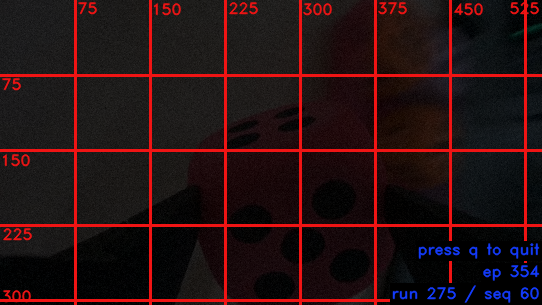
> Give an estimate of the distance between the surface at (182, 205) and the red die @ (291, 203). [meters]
About 0.038 m.
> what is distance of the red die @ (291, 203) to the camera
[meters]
About 0.101 m.
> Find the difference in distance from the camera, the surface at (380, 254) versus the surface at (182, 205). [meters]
About 0.024 m.
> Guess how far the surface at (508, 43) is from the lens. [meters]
About 2.667 m.
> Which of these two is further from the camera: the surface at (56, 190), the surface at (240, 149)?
The surface at (56, 190).
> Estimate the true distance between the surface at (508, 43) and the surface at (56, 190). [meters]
About 3.664 m.
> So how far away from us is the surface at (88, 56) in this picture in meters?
About 0.211 m.
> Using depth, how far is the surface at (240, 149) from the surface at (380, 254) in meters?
About 0.070 m.
